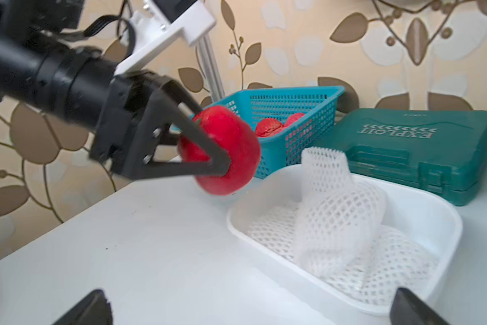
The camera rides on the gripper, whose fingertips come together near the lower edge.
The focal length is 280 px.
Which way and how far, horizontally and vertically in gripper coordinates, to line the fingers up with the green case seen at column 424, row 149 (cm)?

25.1 centimetres to the right and 9.5 centimetres down.

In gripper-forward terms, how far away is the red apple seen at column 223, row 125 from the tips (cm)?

About 17.2 centimetres.

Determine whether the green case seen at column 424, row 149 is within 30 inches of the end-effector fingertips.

Yes.

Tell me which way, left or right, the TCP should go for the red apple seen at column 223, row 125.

Left.

